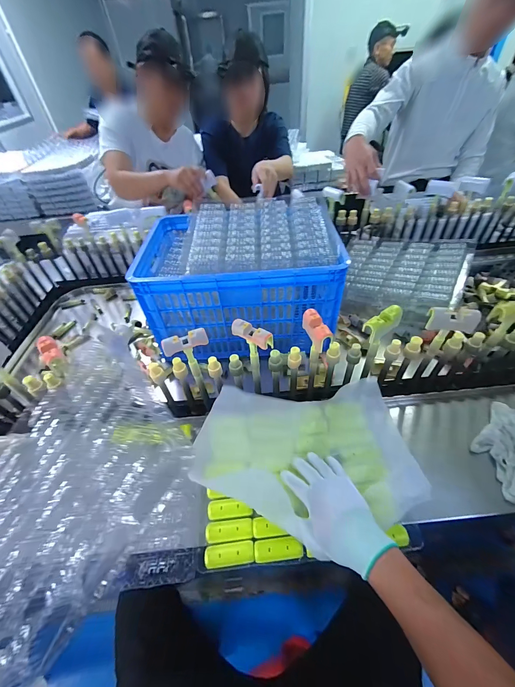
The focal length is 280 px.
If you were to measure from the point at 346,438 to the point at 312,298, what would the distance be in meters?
0.31

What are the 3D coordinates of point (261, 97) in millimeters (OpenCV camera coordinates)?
(16, -1036, 1184)

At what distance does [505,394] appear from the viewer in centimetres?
67.5

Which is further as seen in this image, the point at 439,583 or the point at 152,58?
the point at 439,583

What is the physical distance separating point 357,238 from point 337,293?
0.47 metres

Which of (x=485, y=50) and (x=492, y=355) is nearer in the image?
(x=492, y=355)

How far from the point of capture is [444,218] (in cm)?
100.7

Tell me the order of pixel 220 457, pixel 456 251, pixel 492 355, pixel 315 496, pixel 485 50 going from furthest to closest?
1. pixel 485 50
2. pixel 456 251
3. pixel 492 355
4. pixel 220 457
5. pixel 315 496

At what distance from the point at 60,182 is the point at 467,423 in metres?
2.27

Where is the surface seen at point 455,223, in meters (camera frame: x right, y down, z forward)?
(0.721, -0.435, 1.021)

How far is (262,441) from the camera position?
539mm

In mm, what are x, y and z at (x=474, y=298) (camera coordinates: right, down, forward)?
(653, -136, 844)

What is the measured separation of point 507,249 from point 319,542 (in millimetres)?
1306

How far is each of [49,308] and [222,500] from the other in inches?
36.08

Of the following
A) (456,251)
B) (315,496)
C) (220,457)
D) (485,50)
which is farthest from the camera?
(485,50)

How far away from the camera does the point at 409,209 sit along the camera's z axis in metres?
0.96

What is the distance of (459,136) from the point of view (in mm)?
1144

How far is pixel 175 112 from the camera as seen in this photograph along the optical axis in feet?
3.73

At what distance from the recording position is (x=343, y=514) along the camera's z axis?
0.42 meters

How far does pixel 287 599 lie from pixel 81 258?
1531 millimetres

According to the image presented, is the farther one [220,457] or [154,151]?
[154,151]

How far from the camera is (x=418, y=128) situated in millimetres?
1120

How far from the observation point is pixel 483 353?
23.09 inches
